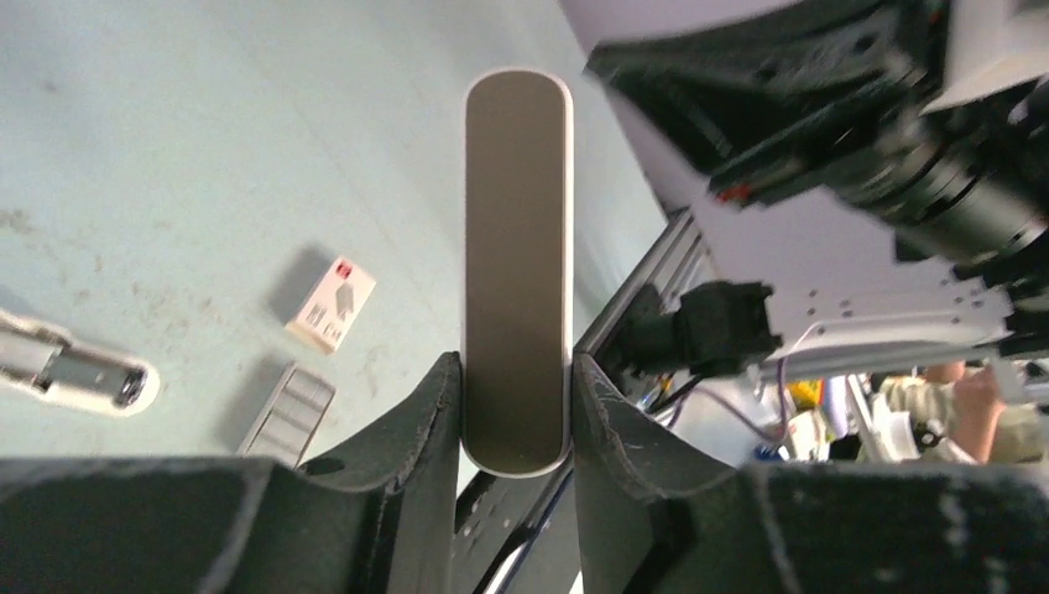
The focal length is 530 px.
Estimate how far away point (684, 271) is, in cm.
73.7
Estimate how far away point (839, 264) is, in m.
0.73
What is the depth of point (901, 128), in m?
0.18
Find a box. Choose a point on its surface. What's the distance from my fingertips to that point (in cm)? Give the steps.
Where the fingertips would meet: pixel (519, 361), depth ≈ 14.9 cm
Box: pixel (322, 322), depth ≈ 31.2 cm
Forward = object depth - fingertip depth = 31.2 - 14.9 = 16.3 cm
Right of the fingertips ≈ -11.9 cm
Down from the fingertips ≈ -0.4 cm
Total distance = √(forward² + right² + down²) = √(16.3² + (-11.9)² + (-0.4)²) = 20.2 cm
